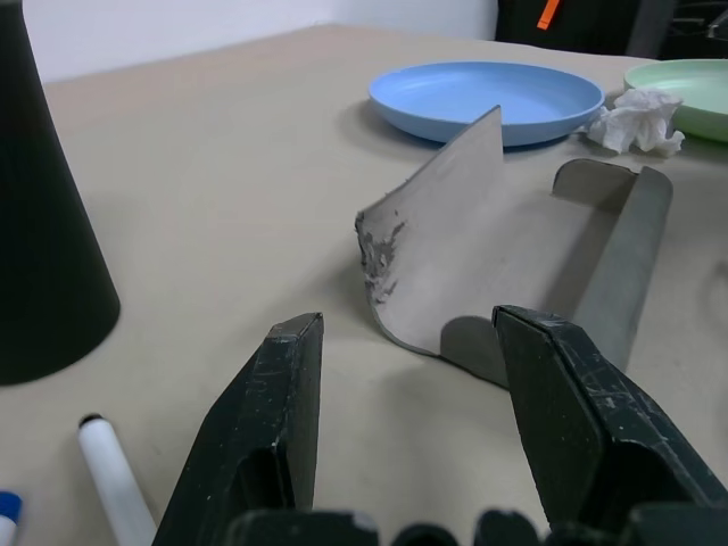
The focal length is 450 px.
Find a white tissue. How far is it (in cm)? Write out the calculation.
Location: (640, 116)
Opposite edges: (632, 143), (636, 89)
Apparent size = √((636 − 632)² + (143 − 89)²) = 54 px
Actual size ≈ 3.9 cm
Depth = focal length × actual size / apparent size = 450 × 3.9 / 54 = 32.5 cm
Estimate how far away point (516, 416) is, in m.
0.10
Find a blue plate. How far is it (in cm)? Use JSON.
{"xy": [413, 99], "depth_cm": 39.3}
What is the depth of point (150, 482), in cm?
12.7
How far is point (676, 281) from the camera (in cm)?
20.6
